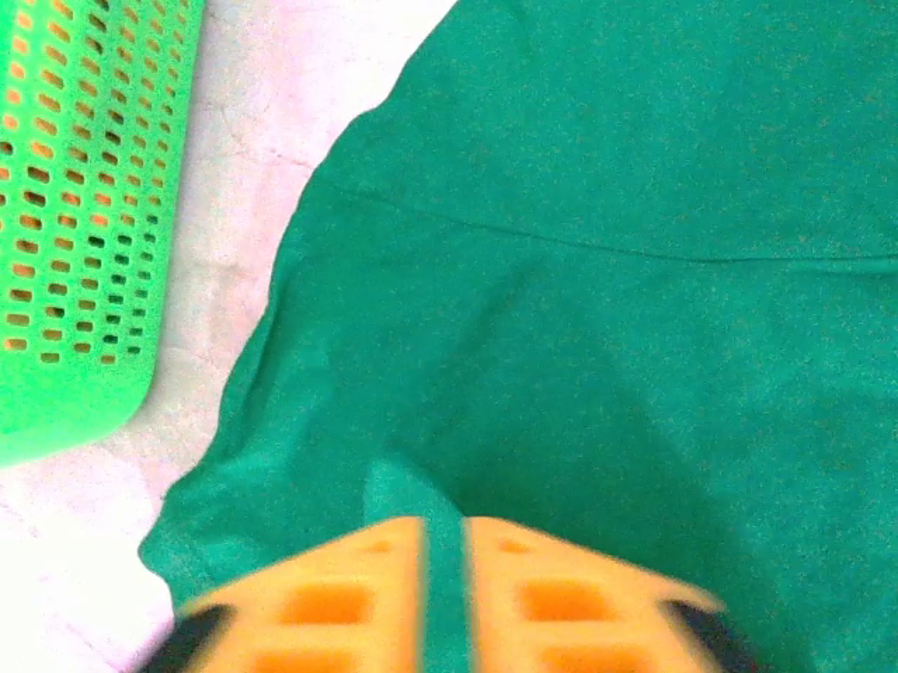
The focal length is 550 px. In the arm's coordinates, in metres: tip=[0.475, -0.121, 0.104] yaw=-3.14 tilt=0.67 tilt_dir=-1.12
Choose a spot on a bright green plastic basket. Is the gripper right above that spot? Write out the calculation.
Bright green plastic basket: at (98, 70)
Where the gripper would land: (527, 489)
Gap right in the picture ≈ -0.128 m
Gap up in the picture ≈ 0.135 m
Picture right, in the arm's axes = (cos(yaw), sin(yaw)) = (cos(-3.14), sin(-3.14)) = (-1.000, -0.002)
Picture up, in the arm's axes = (-sin(yaw), cos(yaw)) = (0.002, -1.000)
Move = gap right * picture right + gap up * picture up = -0.128 * (-1.000, -0.002) + 0.135 * (0.002, -1.000) = (0.128, -0.135) m
New position = tip + move = (0.475, -0.121) + (0.128, -0.135) = (0.603, -0.256) m
Distance to move = sqrt(0.128^2 + (-0.135)^2) = 0.186 m
Lined up (within 0.02 m)? 0.186 >= 0.02, so no
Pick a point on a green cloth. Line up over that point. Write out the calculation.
Green cloth: at (584, 304)
Where the gripper would land: (527, 489)
Gap right in the picture ≈ 0.019 m
Gap up in the picture ≈ 0.054 m
Picture right, in the arm's axes = (cos(yaw), sin(yaw)) = (cos(-3.14), sin(-3.14)) = (-1.000, -0.002)
Picture up, in the arm's axes = (-sin(yaw), cos(yaw)) = (0.002, -1.000)
Move = gap right * picture right + gap up * picture up = 0.019 * (-1.000, -0.002) + 0.054 * (0.002, -1.000) = (-0.019, -0.054) m
New position = tip + move = (0.475, -0.121) + (-0.019, -0.054) = (0.456, -0.175) m
Distance to move = sqrt((-0.019)^2 + (-0.054)^2) = 0.057 m
Lined up to begin with (within 0.02 m)? 0.057 >= 0.02, so no
